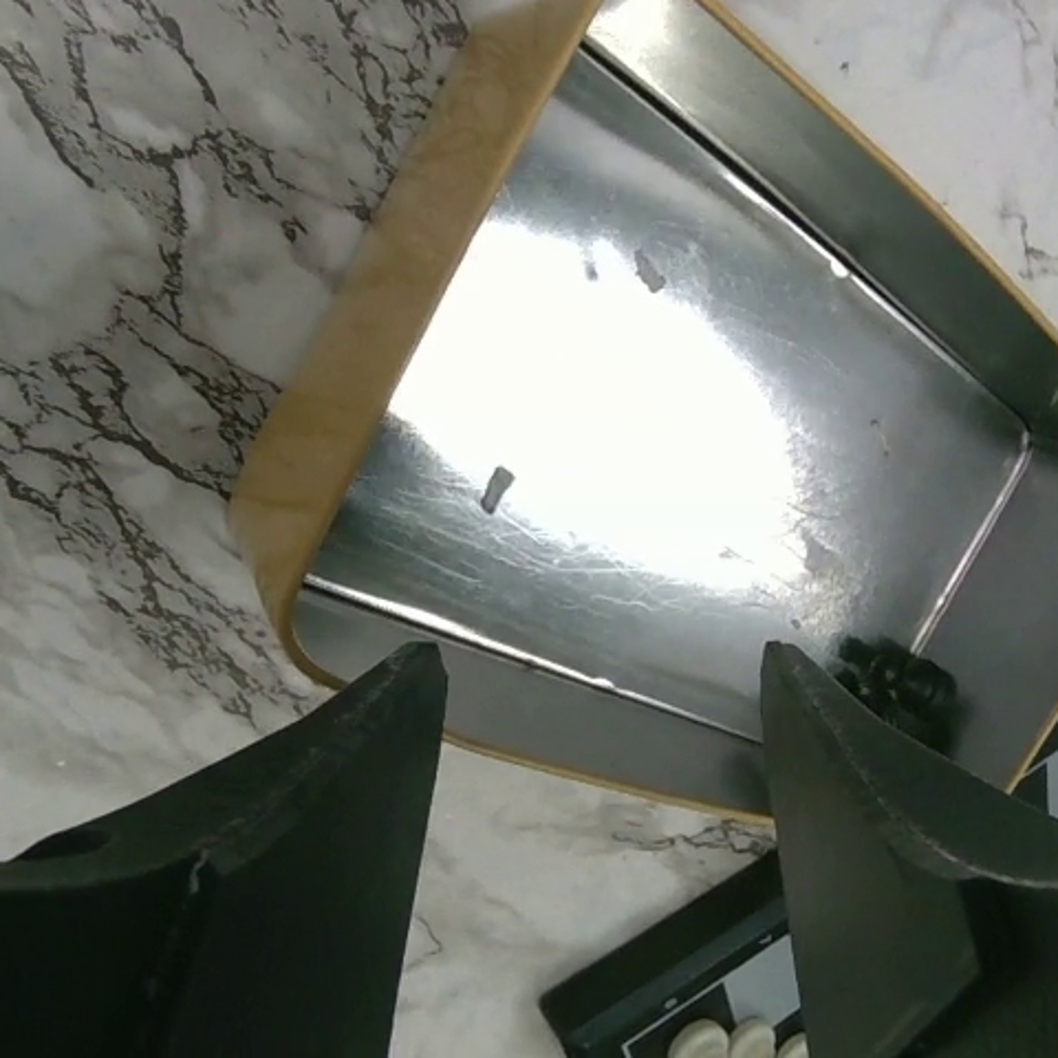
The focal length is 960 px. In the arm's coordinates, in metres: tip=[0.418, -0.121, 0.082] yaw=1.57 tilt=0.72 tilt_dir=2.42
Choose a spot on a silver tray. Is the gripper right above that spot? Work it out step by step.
Silver tray: pixel (750, 435)
Spot straight below the gripper: (459, 541)
Error right in the image ~ 0.073 m
Error up in the image ~ 0.015 m
Image right, in the arm's axes = (cos(yaw), sin(yaw)) = (cos(1.57), sin(1.57)) = (0.001, 1.000)
Image up, in the arm's axes = (-sin(yaw), cos(yaw)) = (-1.000, 0.001)
Move = error right * image right + error up * image up = 0.073 * (0.001, 1.000) + 0.015 * (-1.000, 0.001) = (-0.015, 0.073) m
New position = tip + move = (0.418, -0.121) + (-0.015, 0.073) = (0.403, -0.048) m
Distance to move = sqrt((-0.015)**2 + 0.073**2) = 0.075 m
Lined up (within 0.02 m)? 0.075 >= 0.02, so no
